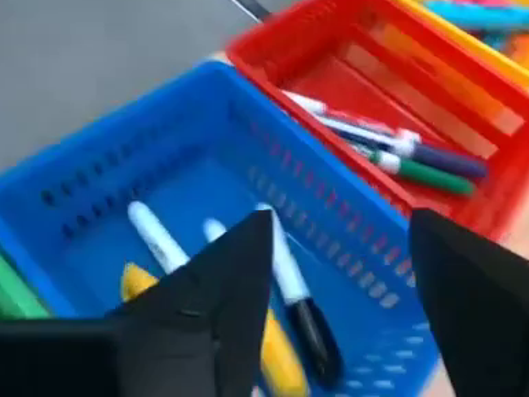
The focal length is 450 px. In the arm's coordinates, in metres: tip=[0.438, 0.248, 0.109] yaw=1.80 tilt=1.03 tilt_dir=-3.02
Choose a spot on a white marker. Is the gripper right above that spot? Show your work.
White marker: pixel (166, 243)
Spot straight below the gripper: (290, 341)
Offset right in the image ≈ -0.057 m
Offset up in the image ≈ 0.039 m
Image right, in the arm's axes = (cos(yaw), sin(yaw)) = (cos(1.80), sin(1.80)) = (-0.227, 0.974)
Image up, in the arm's axes = (-sin(yaw), cos(yaw)) = (-0.974, -0.227)
Move = offset right × image right + offset up × image up = -0.057 × (-0.227, 0.974) + 0.039 × (-0.974, -0.227) = (-0.025, -0.064) m
Goal = tip + move = (0.438, 0.248) + (-0.025, -0.064) = (0.413, 0.184) m
Distance to move = √((-0.025)² + (-0.064)²) = 0.069 m
Lined up (within 0.02 m)? 0.069 ≥ 0.02, so no
